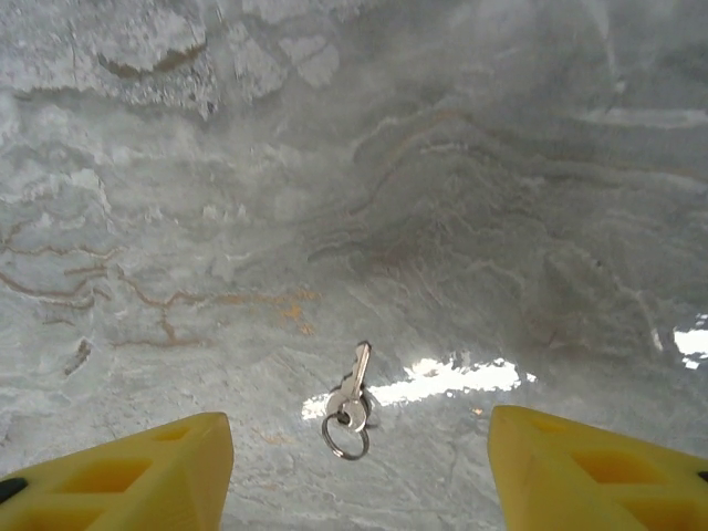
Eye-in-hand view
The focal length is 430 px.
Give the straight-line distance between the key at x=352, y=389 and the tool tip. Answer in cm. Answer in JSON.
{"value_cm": 3.9}

